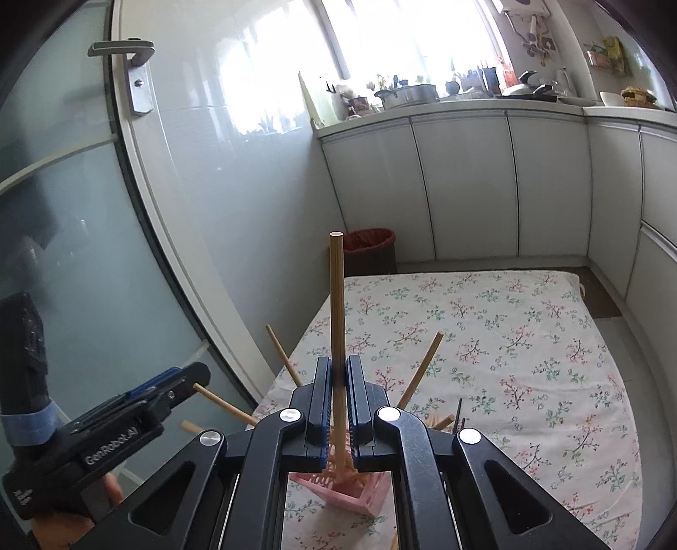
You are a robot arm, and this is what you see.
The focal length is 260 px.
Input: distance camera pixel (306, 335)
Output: Approx. 54.1 centimetres
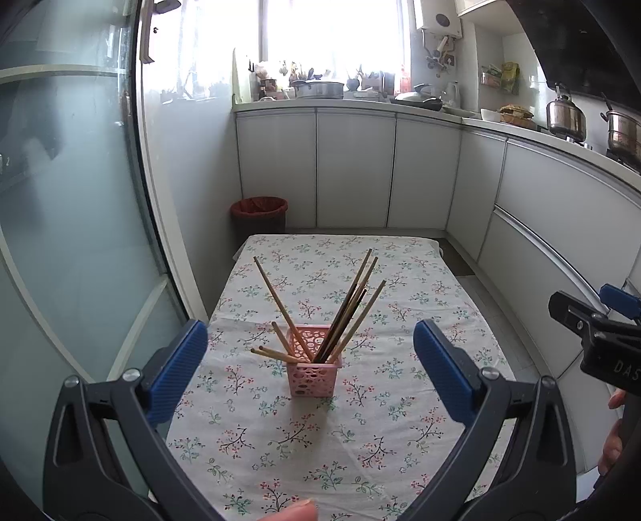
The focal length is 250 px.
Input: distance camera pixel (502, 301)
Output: Approx. 84.5 centimetres
